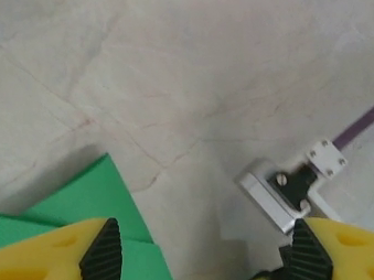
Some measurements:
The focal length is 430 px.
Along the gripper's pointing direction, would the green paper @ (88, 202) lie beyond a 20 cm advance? No
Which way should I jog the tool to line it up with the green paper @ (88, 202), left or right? Left
